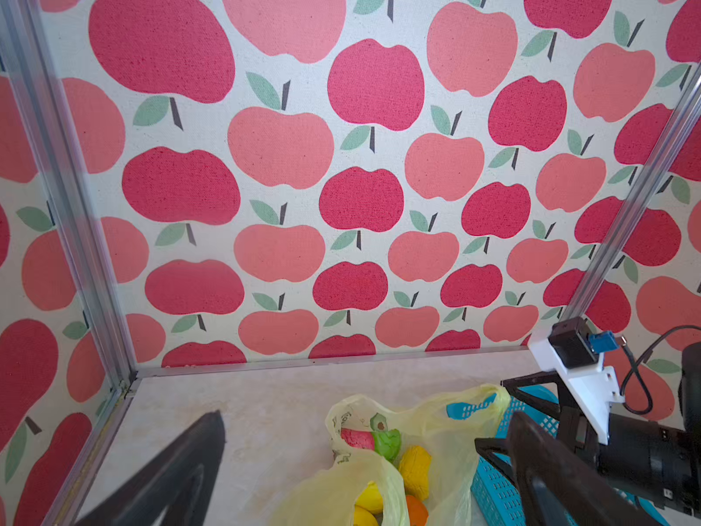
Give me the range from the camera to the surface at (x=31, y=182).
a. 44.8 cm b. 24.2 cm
a.
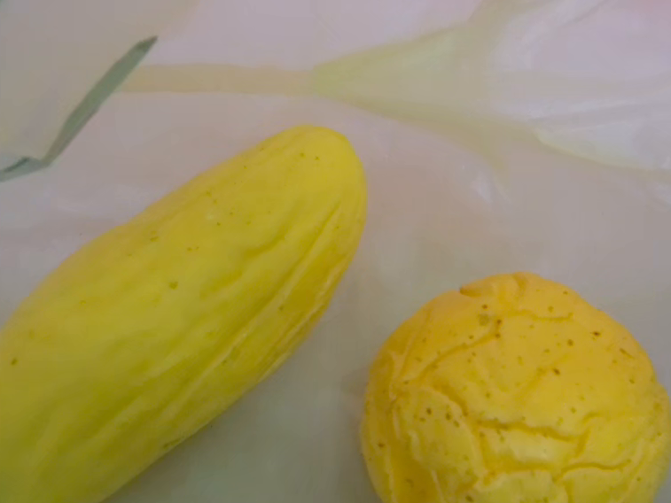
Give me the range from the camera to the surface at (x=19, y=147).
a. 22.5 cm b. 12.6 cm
a.
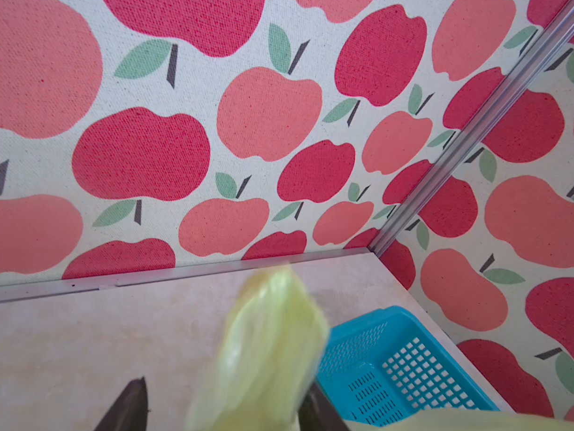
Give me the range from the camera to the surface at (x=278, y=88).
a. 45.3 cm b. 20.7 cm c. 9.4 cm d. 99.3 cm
a.
